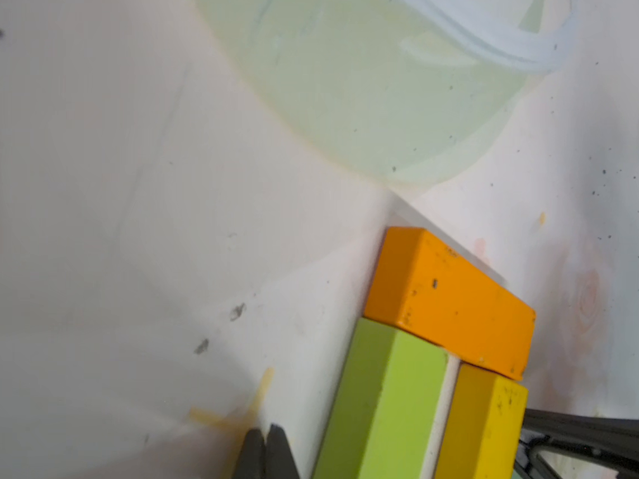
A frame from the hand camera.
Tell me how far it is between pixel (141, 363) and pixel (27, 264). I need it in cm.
around 2.9 cm

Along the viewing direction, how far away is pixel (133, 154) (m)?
around 0.072 m

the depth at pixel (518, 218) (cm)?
around 18.6 cm

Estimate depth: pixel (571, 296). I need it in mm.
around 235 mm

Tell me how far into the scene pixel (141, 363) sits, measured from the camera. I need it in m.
around 0.075 m

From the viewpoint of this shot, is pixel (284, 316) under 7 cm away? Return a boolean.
false

